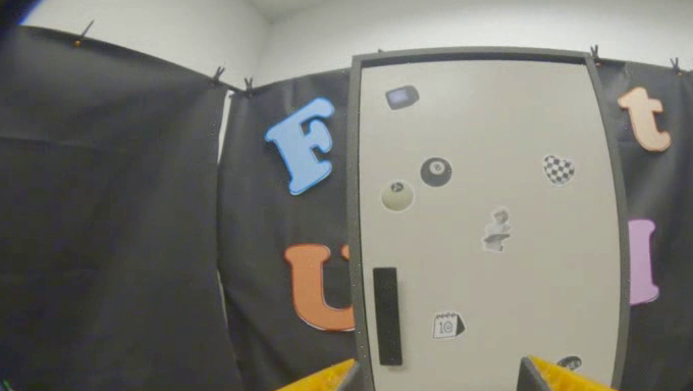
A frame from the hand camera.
the spot at pixel (245, 271) z-depth:
1134mm
the shoe cabinet at pixel (487, 271) depth from viewpoint:
375mm
camera-to-spot at pixel (562, 279) distance:
343mm
